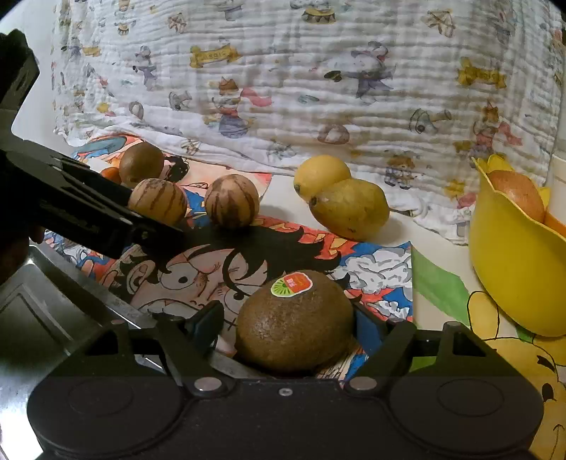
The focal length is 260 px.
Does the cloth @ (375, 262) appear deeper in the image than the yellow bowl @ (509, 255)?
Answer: yes
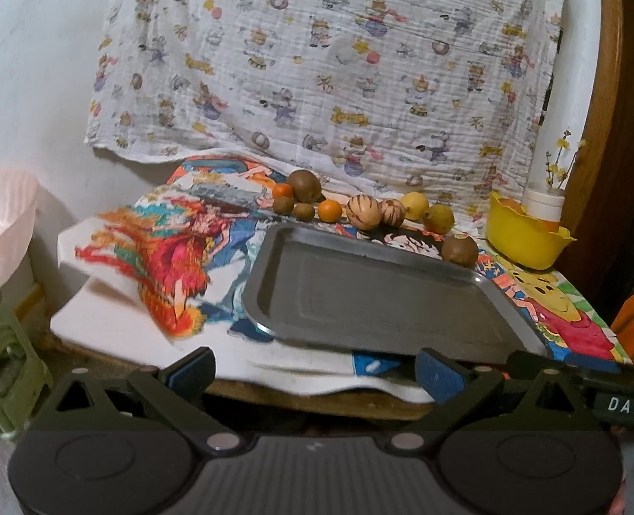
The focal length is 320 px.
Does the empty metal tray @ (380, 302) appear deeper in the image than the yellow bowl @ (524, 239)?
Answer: no
